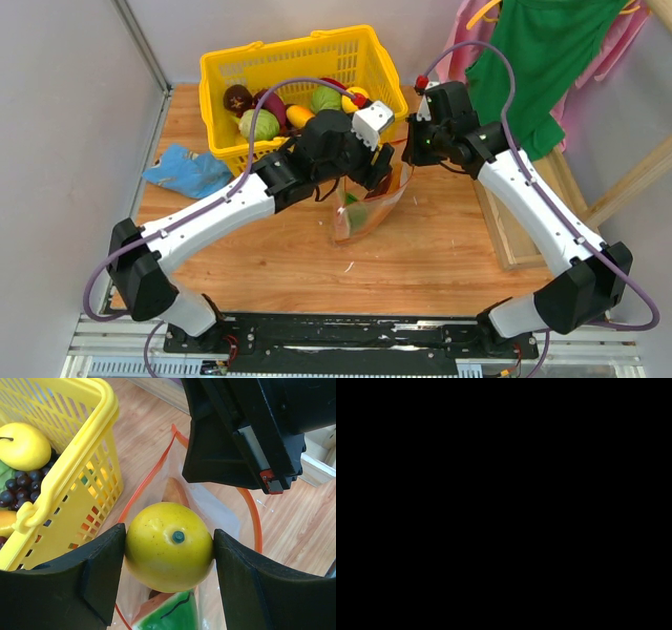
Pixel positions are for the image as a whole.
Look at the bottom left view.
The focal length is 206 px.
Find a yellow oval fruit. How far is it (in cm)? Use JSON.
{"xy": [169, 546], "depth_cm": 12.5}
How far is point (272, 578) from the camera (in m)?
0.063
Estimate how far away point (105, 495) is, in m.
0.335
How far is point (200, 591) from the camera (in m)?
0.374
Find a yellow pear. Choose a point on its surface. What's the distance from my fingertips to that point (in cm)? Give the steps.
Where the fingertips would meet: pixel (170, 531), depth ≈ 14.9 cm
Yellow pear: pixel (24, 446), depth ≈ 33.1 cm
Ahead = object depth − fingertip depth = 33.1 − 14.9 = 18.2 cm
Right of the fingertips ≈ -24.0 cm
Down from the fingertips ≈ -11.5 cm
Total distance = √(ahead² + right² + down²) = √(18.2² + (-24.0)² + (-11.5)²) = 32.2 cm
